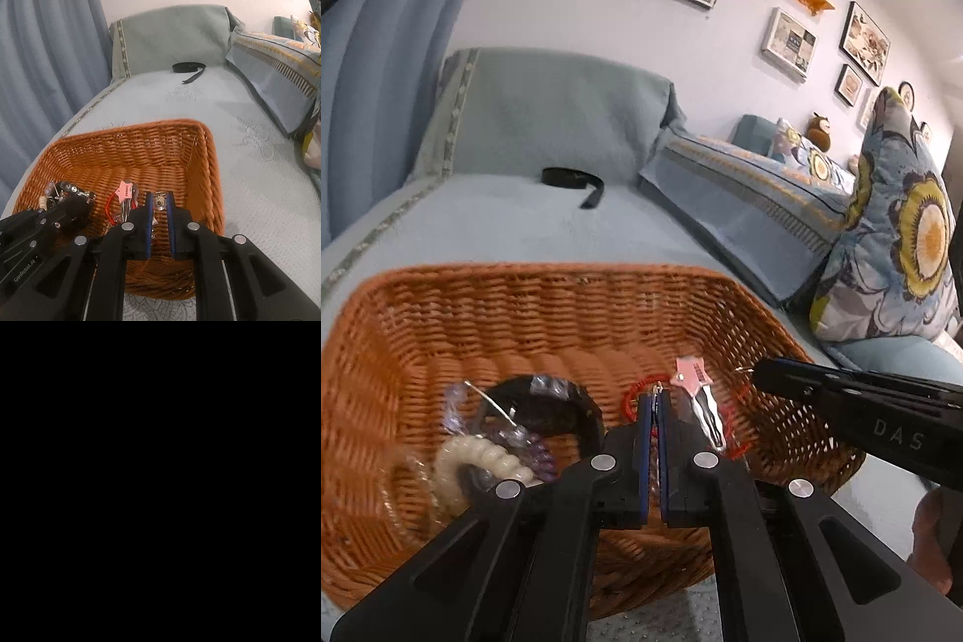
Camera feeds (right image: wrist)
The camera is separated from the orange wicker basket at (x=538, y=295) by 19.5 centimetres.
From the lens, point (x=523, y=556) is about 5.2 centimetres away.
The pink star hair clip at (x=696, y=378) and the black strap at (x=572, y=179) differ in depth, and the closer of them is the pink star hair clip.
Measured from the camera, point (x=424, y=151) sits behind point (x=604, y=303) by 40.9 centimetres.
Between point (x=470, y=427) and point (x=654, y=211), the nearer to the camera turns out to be point (x=470, y=427).
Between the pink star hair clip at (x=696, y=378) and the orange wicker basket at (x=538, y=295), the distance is 11.5 centimetres.
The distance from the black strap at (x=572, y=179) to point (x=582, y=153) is 14.9 centimetres.
